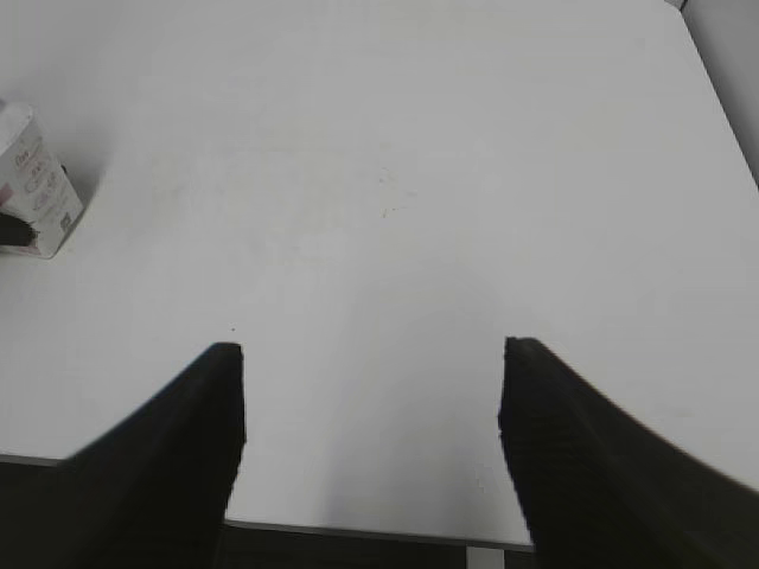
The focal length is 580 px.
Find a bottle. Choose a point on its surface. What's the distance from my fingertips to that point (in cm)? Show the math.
Where the fingertips would meet: pixel (376, 385), depth ≈ 12.1 cm
Bottle: pixel (32, 184), depth ≈ 37.4 cm
Ahead = object depth − fingertip depth = 37.4 − 12.1 = 25.3 cm
Right of the fingertips ≈ -22.1 cm
Down from the fingertips ≈ -7.6 cm
Total distance = √(ahead² + right² + down²) = √(25.3² + (-22.1)² + (-7.6)²) = 34.4 cm
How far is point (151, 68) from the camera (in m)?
0.551
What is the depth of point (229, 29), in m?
0.596
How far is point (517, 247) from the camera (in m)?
0.448
